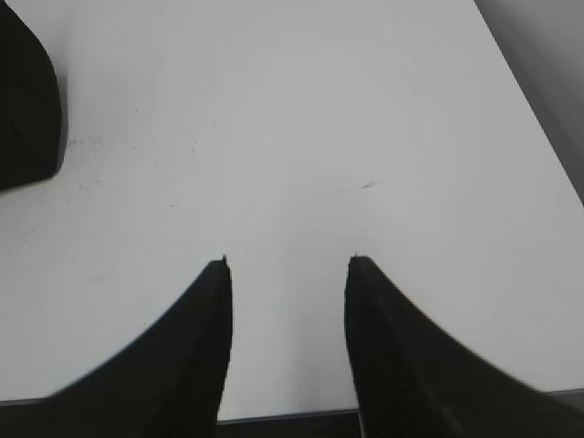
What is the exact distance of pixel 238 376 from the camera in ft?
1.024

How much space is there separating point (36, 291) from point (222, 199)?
16.1 centimetres

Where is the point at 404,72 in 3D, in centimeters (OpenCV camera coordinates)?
(11.7, -13.7, 47.3)

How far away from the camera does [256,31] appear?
521 mm

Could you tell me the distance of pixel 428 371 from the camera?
2.78 inches

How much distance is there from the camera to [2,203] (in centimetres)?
40.1

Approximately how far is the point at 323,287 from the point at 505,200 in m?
0.175

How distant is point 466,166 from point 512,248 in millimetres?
85

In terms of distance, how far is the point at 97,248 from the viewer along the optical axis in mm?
372

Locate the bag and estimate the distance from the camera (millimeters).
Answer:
[23,109], 381 millimeters

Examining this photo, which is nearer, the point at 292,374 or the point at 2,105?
the point at 292,374

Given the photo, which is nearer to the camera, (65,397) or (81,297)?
(65,397)

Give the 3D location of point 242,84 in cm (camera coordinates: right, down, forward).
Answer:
(-5.5, -12.5, 47.4)

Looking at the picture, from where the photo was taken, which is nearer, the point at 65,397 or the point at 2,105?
the point at 65,397

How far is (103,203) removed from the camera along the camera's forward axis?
397 millimetres

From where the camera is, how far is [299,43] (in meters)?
0.506

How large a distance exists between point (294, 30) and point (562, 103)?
304 mm

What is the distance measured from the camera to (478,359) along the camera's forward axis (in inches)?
2.95
